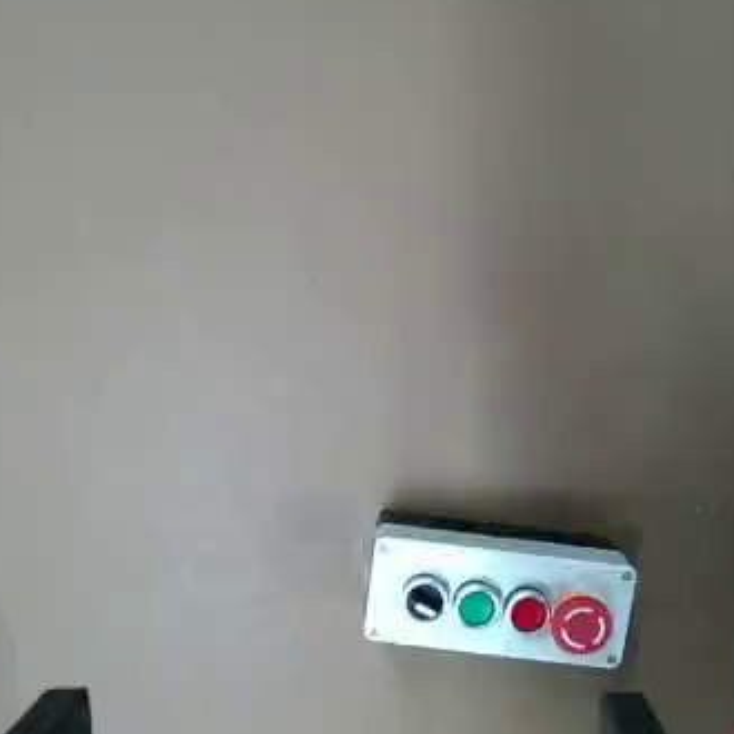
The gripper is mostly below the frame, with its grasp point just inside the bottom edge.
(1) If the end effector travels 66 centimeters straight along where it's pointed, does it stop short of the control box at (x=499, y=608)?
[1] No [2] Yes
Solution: [1] No
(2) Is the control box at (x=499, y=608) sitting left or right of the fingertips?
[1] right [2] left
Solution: [1] right
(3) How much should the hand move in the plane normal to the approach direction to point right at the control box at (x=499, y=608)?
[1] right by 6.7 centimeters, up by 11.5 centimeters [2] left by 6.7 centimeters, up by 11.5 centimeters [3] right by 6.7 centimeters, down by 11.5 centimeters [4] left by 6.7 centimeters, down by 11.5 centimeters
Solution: [3] right by 6.7 centimeters, down by 11.5 centimeters
